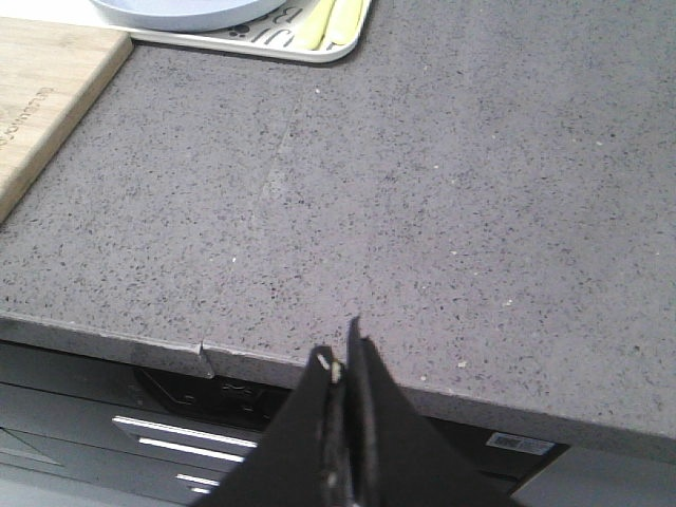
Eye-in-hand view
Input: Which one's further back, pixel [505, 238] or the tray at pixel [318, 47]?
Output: The tray at pixel [318, 47].
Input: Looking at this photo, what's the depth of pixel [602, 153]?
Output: 36.7 centimeters.
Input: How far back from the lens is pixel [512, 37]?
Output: 45.4 centimeters.
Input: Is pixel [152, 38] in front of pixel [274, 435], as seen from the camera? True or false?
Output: False.
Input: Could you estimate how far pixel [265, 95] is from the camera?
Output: 40.9 centimeters.
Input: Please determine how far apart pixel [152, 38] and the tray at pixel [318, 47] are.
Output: 13.9 centimeters.
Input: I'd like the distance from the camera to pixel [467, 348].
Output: 28.1 centimeters.
